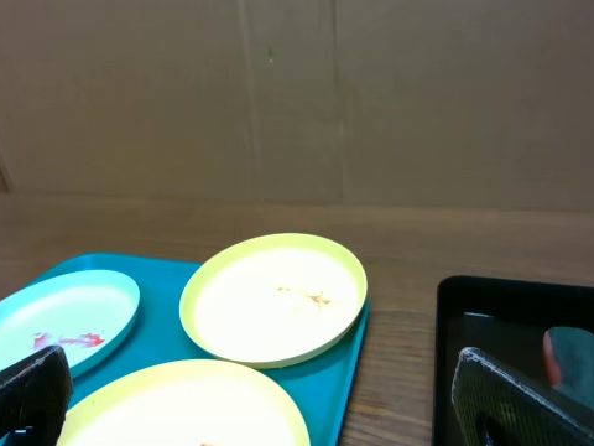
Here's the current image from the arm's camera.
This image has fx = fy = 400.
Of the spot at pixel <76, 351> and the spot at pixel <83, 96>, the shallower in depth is the spot at pixel <76, 351>.
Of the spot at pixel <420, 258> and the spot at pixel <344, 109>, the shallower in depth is the spot at pixel <420, 258>.
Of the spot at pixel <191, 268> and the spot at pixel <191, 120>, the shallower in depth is the spot at pixel <191, 268>.
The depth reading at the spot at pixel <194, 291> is 42.2 cm.
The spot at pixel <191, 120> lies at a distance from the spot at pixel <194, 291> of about 36.5 cm.
